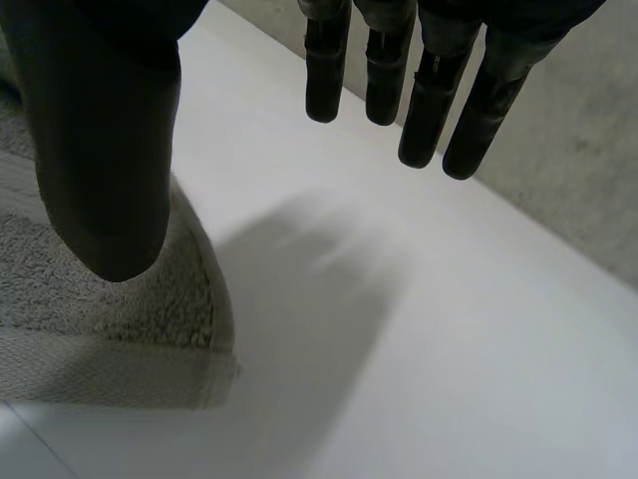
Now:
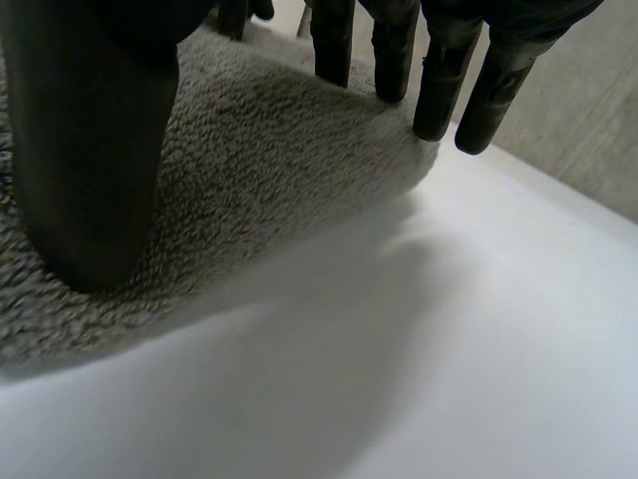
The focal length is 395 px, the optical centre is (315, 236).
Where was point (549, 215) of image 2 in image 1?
[255, 71]
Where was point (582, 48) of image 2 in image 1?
out of view
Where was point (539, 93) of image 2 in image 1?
out of view
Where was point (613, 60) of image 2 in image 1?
out of view
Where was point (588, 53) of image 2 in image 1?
out of view
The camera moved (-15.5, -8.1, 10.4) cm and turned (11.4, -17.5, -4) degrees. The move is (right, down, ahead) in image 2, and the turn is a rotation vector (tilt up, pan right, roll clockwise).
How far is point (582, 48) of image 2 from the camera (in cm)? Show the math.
Match in image 1: out of view, so can't triangulate
Estimated depth ≈ 48.6 cm
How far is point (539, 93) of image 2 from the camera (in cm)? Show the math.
Match in image 1: out of view, so can't triangulate
Estimated depth ≈ 52.6 cm
